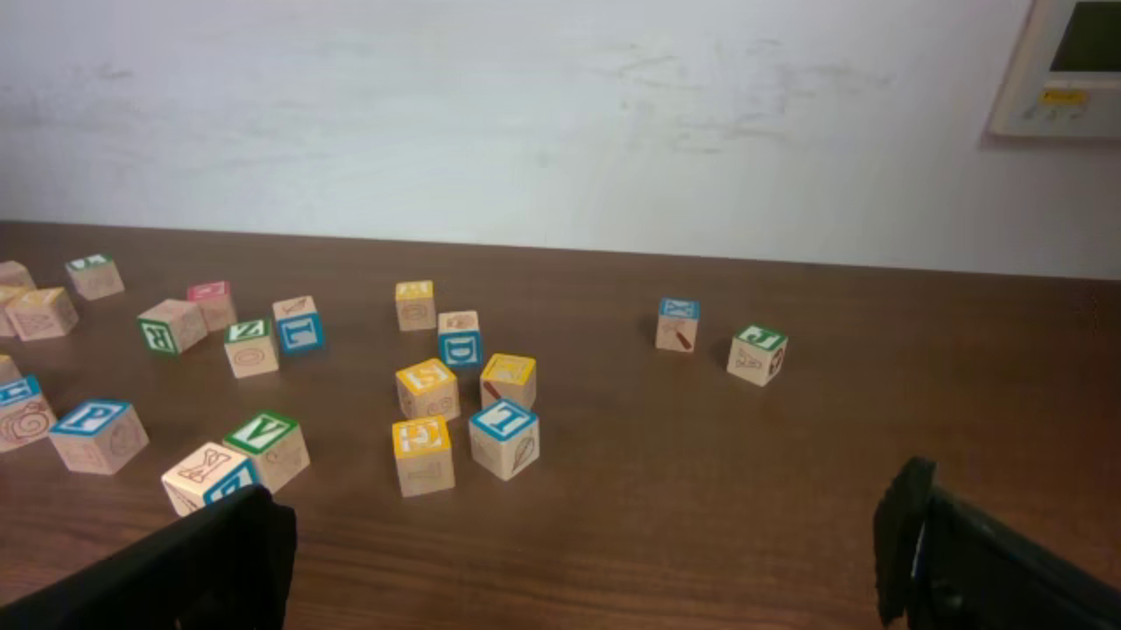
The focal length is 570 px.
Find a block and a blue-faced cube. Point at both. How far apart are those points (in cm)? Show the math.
Block: at (98, 438), depth ≈ 32.2 cm
Blue-faced cube: at (461, 338), depth ≈ 42.1 cm
Offset across the image ≈ 19.9 cm
Depth offset = 42.1 − 32.2 = 9.9 cm
Distance = √(offset across the image² + depth offset²) = √(19.9² + 9.9²) = 22.2 cm
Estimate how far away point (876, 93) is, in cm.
52.5
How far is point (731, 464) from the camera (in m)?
0.345
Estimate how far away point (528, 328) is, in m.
0.486
